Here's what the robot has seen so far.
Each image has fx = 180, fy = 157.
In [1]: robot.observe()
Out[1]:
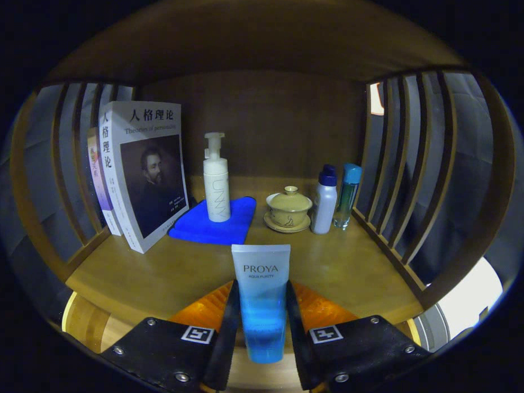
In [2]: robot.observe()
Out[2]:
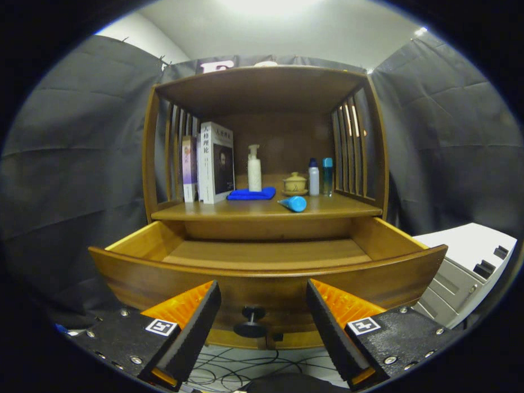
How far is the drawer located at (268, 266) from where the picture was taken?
about 35.9 centimeters
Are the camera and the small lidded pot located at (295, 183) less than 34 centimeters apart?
nope
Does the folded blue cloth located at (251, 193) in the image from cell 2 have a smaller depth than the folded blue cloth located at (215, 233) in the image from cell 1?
nope
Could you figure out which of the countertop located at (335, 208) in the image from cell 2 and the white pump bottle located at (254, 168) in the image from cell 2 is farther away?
the white pump bottle
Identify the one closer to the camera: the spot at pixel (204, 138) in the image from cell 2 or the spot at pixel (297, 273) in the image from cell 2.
the spot at pixel (297, 273) in the image from cell 2
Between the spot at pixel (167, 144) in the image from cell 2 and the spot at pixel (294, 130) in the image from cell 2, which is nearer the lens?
the spot at pixel (167, 144) in the image from cell 2
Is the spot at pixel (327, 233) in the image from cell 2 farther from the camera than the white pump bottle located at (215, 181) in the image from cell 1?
yep
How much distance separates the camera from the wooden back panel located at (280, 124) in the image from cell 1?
about 35.9 centimeters
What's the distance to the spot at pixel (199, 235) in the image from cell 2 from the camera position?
about 50.1 centimeters
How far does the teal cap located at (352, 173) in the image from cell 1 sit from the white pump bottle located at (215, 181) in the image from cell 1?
about 23.7 centimeters
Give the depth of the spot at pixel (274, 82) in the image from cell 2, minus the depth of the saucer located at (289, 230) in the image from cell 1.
8.8 centimeters
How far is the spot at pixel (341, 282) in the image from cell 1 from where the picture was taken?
about 20.2 centimeters
